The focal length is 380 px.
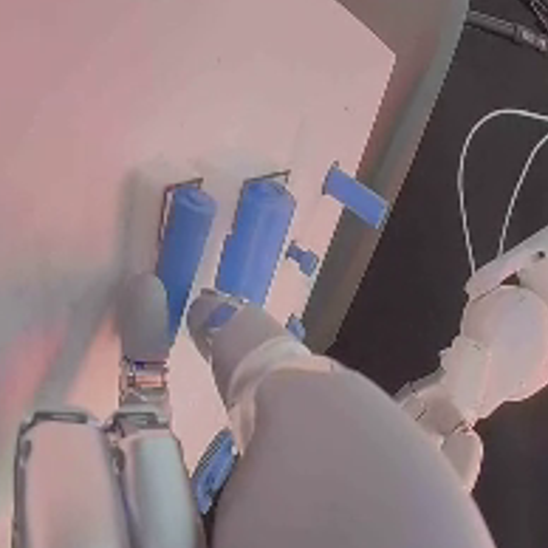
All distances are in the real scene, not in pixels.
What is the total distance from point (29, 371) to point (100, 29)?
80 millimetres

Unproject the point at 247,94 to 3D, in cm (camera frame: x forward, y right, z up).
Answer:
(14.9, -0.9, 5.7)

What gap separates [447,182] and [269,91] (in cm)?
62.8

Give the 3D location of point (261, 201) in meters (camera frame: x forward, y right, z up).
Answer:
(0.145, -0.004, 0.022)

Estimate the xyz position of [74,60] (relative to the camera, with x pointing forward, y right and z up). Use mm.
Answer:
(80, -44, 43)

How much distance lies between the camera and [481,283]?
353mm

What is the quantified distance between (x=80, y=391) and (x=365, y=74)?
9.65 inches

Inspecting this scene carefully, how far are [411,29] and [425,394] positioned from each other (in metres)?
0.274

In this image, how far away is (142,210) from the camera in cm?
12.1

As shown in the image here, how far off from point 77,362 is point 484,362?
1.102ft

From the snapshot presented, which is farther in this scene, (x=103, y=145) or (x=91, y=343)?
(x=91, y=343)

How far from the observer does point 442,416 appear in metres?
0.346

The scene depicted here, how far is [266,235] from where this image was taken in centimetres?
14.9

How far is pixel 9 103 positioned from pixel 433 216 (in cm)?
74.0

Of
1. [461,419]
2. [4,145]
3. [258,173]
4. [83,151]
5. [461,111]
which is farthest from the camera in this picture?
[461,111]

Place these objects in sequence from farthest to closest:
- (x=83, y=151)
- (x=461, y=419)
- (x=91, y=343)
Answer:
(x=461, y=419) → (x=91, y=343) → (x=83, y=151)

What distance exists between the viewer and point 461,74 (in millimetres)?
656

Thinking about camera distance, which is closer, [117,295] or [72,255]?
[72,255]

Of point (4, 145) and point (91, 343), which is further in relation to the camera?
point (91, 343)

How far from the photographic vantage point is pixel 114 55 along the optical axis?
89 mm

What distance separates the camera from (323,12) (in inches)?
6.99

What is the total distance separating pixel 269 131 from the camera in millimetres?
176

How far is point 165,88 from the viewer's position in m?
0.110
